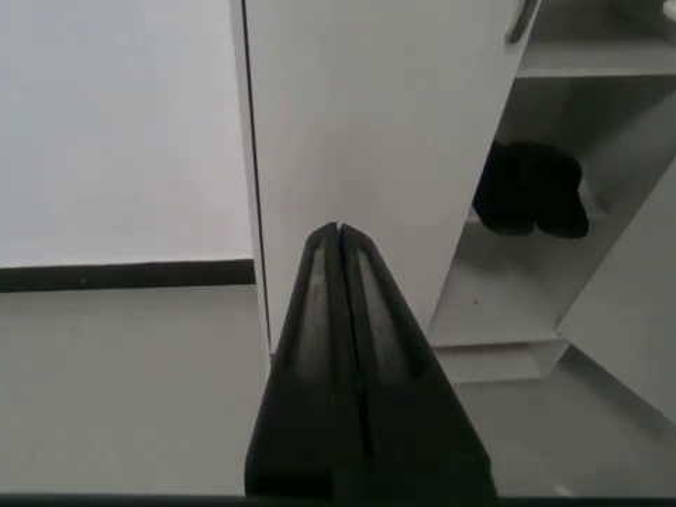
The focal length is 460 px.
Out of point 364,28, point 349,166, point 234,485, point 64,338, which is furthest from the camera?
point 64,338

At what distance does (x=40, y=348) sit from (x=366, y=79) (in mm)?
808

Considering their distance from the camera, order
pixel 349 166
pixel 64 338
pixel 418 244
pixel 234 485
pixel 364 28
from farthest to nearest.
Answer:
pixel 64 338
pixel 234 485
pixel 418 244
pixel 349 166
pixel 364 28

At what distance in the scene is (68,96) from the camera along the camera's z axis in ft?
2.18

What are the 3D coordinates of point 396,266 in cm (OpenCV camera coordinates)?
(7.3, 1.7, 60.0)

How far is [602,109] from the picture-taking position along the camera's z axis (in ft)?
2.25

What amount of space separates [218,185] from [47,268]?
0.41m

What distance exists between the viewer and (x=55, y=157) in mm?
729

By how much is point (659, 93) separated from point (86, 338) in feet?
3.23

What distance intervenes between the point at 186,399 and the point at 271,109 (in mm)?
583

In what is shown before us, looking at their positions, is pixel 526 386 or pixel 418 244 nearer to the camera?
pixel 418 244

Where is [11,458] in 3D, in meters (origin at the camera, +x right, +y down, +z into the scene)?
(-0.532, 0.335, 0.705)

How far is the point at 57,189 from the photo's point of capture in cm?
77.1

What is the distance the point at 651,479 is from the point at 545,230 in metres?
0.48

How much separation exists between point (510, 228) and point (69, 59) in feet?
2.15

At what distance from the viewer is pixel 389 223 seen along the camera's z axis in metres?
0.54

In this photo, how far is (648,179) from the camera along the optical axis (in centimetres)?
60.5

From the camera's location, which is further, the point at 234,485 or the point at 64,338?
the point at 64,338

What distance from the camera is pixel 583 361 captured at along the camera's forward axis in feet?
3.02

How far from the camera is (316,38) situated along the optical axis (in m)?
0.38

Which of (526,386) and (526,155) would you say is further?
(526,386)

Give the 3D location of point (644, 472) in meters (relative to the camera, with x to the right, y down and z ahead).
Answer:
(0.497, 0.358, 0.787)

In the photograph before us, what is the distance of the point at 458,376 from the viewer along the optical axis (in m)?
0.84
